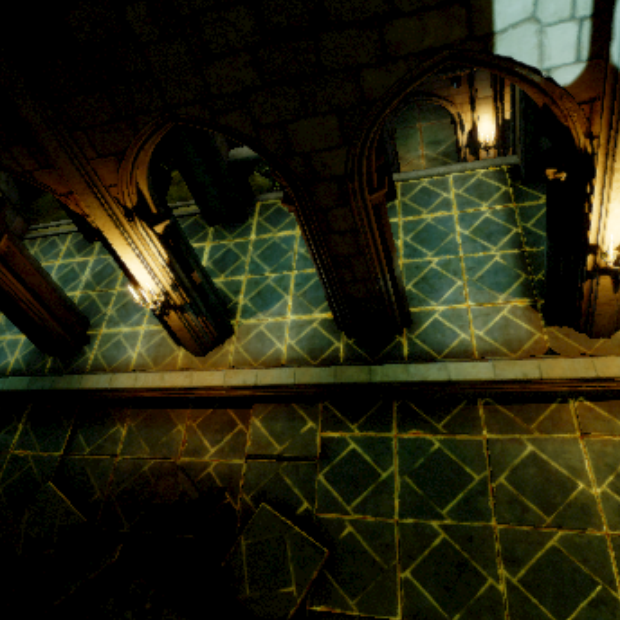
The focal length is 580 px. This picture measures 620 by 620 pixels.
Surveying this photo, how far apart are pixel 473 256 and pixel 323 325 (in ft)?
8.79

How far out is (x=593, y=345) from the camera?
8.67m

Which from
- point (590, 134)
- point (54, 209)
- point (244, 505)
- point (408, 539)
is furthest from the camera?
point (54, 209)

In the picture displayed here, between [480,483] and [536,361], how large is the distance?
1.80 meters

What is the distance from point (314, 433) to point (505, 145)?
1587 centimetres

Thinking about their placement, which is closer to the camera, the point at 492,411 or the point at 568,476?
the point at 568,476

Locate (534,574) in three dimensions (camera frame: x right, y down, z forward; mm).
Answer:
(2446, 2928, 7510)

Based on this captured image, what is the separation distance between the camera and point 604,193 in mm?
6612

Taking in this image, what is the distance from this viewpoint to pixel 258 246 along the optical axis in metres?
11.3

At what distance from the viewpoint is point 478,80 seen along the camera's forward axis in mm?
18562

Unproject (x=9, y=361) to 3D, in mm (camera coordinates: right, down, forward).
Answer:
(-6100, 1058, 11103)

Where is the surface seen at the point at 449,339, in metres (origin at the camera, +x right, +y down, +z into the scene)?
(2.00, 0.39, 9.18)

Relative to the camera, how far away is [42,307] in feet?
32.1

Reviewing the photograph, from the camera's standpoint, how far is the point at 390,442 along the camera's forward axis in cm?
875

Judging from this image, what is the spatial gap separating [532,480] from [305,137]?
5.14 m

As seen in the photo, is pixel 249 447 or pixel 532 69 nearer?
pixel 532 69

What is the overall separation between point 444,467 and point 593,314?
110 inches

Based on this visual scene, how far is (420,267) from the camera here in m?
10.1

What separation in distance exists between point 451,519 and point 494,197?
549 centimetres

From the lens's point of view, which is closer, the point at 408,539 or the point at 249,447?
the point at 408,539

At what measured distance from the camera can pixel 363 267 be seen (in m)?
8.02

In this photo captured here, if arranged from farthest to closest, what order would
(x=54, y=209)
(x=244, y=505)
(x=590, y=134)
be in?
1. (x=54, y=209)
2. (x=244, y=505)
3. (x=590, y=134)

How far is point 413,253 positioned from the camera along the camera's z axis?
33.8 feet
